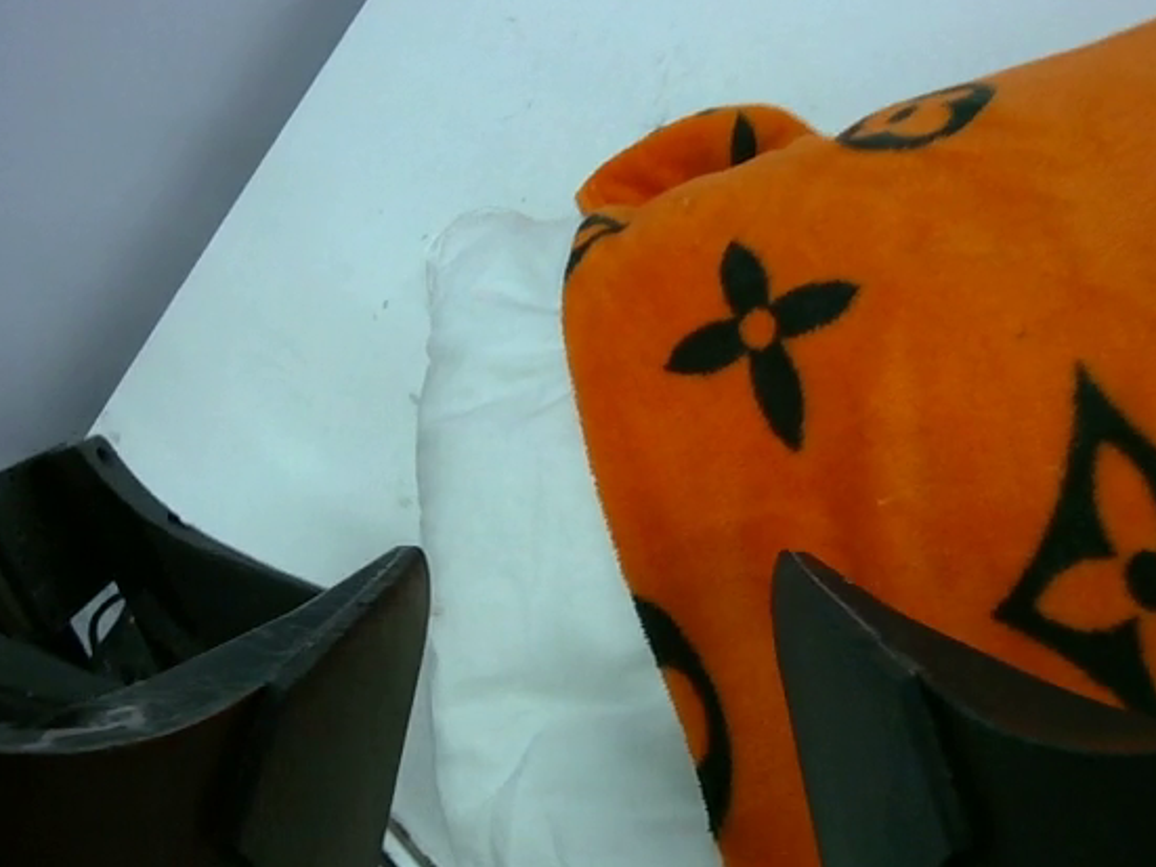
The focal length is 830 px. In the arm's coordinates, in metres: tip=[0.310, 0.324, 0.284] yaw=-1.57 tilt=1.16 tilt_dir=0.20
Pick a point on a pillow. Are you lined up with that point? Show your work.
Pillow: at (510, 578)
Where the gripper would land if it went straight down: (686, 581)
Gap right in the picture ≈ -0.056 m
Gap up in the picture ≈ 0.003 m
Picture right, in the arm's axes = (cos(yaw), sin(yaw)) = (cos(-1.57), sin(-1.57)) = (0.001, -1.000)
Picture up, in the arm's axes = (-sin(yaw), cos(yaw)) = (1.000, 0.001)
Move = gap right · picture right + gap up · picture up = -0.056 · (0.001, -1.000) + 0.003 · (1.000, 0.001) = (0.003, 0.056) m
Target = tip + move = (0.310, 0.324) + (0.003, 0.056) = (0.313, 0.380) m
Distance to move = √(0.003² + 0.056²) = 0.056 m
Lined up (within 0.02 m)? 0.056 ≥ 0.02, so no
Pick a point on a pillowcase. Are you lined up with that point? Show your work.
Pillowcase: at (940, 410)
Where the gripper would land if it went straight down: (686, 581)
Gap right in the picture ≈ 0.062 m
Gap up in the picture ≈ 0.036 m
Picture right, in the arm's axes = (cos(yaw), sin(yaw)) = (cos(-1.57), sin(-1.57)) = (0.001, -1.000)
Picture up, in the arm's axes = (-sin(yaw), cos(yaw)) = (1.000, 0.001)
Move = gap right · picture right + gap up · picture up = 0.062 · (0.001, -1.000) + 0.036 · (1.000, 0.001) = (0.036, -0.062) m
Target = tip + move = (0.310, 0.324) + (0.036, -0.062) = (0.346, 0.262) m
Distance to move = √(0.036² + (-0.062)²) = 0.072 m
Lined up (within 0.02 m)? 0.072 ≥ 0.02, so no
